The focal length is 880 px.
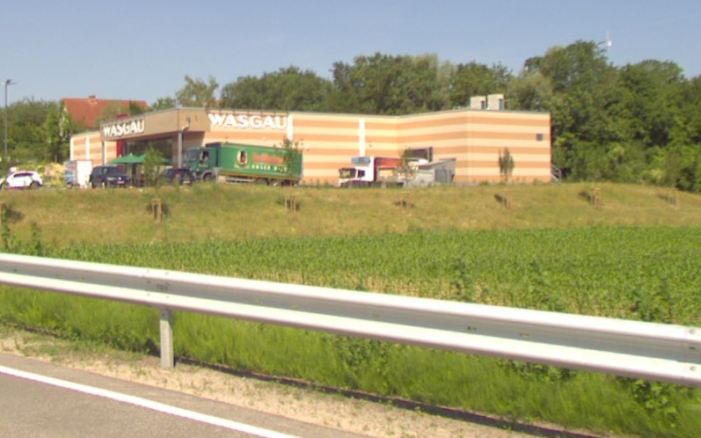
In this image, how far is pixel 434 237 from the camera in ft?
176

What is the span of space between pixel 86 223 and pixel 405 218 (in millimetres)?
23589

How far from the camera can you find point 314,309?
79.5ft

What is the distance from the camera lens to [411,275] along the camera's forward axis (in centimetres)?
3291

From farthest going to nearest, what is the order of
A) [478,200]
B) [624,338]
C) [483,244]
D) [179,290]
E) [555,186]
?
[555,186] → [478,200] → [483,244] → [179,290] → [624,338]

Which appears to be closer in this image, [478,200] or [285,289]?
[285,289]

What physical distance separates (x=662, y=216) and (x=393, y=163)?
72.2 ft

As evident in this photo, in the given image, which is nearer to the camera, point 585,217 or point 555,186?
point 585,217

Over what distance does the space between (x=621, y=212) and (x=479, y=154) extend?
12.0 m

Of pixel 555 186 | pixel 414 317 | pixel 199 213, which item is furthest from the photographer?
pixel 555 186

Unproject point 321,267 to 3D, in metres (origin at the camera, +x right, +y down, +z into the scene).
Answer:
(-1.21, 1.89, 35.58)

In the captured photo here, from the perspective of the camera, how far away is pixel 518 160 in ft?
273

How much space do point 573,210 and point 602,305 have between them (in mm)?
49032

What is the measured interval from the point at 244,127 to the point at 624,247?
3706 centimetres

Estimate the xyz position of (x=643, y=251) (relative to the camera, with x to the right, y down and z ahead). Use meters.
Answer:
(13.83, 1.39, 46.54)

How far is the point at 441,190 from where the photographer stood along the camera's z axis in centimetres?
7216

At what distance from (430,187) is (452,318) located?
49.1m

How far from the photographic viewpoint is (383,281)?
3040 cm

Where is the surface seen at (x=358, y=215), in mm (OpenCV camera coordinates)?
(438, -296, 62912)

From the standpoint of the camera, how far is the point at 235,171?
67005 millimetres

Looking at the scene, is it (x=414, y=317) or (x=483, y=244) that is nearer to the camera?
(x=414, y=317)

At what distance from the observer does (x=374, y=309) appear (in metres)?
23.9

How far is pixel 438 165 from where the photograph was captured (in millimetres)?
79706
